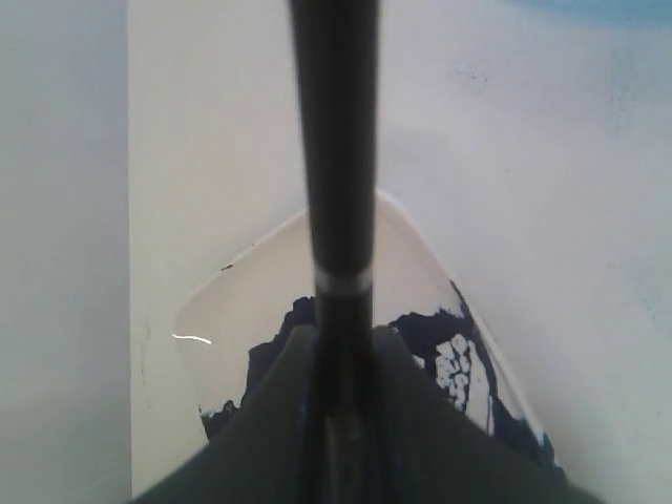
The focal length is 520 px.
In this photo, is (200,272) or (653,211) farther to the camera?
(200,272)

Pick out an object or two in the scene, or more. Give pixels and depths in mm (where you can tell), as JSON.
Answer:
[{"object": "plate", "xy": [235, 305], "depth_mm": 315}, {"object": "brush", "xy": [333, 159]}]

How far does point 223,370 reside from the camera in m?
0.340

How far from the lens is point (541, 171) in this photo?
0.176m

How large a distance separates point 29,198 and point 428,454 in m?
0.463

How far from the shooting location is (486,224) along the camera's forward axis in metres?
0.193

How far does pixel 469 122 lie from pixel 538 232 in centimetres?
4.8

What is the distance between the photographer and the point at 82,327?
1.719ft

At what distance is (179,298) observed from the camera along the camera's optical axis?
389mm

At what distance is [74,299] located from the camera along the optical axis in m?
0.506

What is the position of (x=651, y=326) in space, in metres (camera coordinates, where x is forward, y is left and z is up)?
(0.158, -0.096, -0.029)

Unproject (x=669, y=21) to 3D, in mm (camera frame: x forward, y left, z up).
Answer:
(144, -93, 58)

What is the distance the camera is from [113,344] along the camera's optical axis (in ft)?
1.830

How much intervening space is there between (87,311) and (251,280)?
304 millimetres

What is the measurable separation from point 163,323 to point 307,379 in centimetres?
35.3

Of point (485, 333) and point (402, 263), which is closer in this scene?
point (485, 333)

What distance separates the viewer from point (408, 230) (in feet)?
0.681
